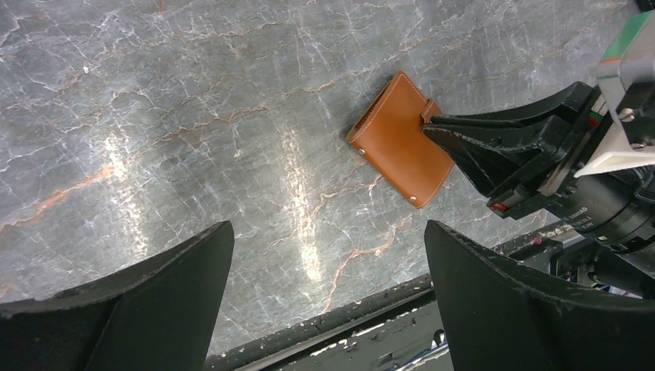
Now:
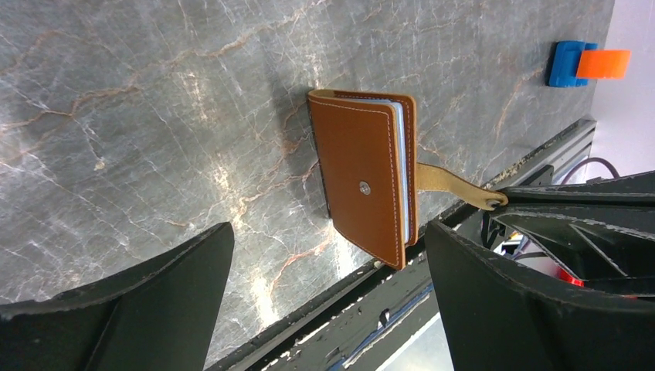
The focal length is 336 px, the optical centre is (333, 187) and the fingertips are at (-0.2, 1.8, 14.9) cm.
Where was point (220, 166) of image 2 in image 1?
[310, 167]
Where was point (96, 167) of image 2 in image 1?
[235, 155]
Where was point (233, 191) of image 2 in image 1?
[316, 187]
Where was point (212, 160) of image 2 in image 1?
[305, 162]
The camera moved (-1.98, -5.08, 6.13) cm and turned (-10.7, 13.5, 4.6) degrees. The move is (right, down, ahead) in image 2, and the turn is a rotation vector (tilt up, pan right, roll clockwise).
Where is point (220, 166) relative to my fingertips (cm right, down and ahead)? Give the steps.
In image 1: (310, 167)
Lens distortion: small
Corrected for the turn = (310, 167) rotated by (10.7, -13.5, -4.6) degrees = (221, 105)
Shift in y = 105 - 166 = -61 px
Pixels from centre = 105 - 187 = -82 px
Depth = (focal length * move down - pixels from centre * move ahead) / shift = (336 * (-5.08) - (-82) * 6.13) / (-61) = (-1706.88 - (-502.66)) / (-61) = -1204.22 / (-61) = 19.7 cm
Right of the camera = (x - centre x) * depth / focal length = (220 - 333) * 19.7 / 336 = -6.6 cm
Down from the camera = (y - centre y) * depth / focal length = (166 - 187) * 19.7 / 336 = -1.2 cm
Offset = (right, down, depth) - fingertips = (-6.6, -1.2, 19.7) - (-0.2, 1.8, 14.9) = (-6.4, -3.0, 4.8) cm
Would closing now pinch that exact spot? no
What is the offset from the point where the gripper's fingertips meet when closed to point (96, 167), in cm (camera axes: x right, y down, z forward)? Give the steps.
In image 1: (235, 155)
Lens distortion: small
Corrected for the turn = (235, 155) rotated by (10.7, -13.5, -4.6) degrees = (130, 95)
Shift in y = 95 - 167 = -72 px
Pixels from centre = 95 - 187 = -92 px
Depth = (focal length * move down - pixels from centre * move ahead) / shift = (336 * (-5.08) - (-92) * 6.13) / (-72) = (-1706.88 - (-563.96)) / (-72) = -1142.92 / (-72) = 15.9 cm
Right of the camera = (x - centre x) * depth / focal length = (96 - 333) * 15.9 / 336 = -11.2 cm
Down from the camera = (y - centre y) * depth / focal length = (167 - 187) * 15.9 / 336 = -0.9 cm
Offset = (right, down, depth) - fingertips = (-11.2, -0.9, 15.9) - (-0.2, 1.8, 14.9) = (-11.0, -2.7, 1.0) cm
Would closing now pinch that exact spot? no
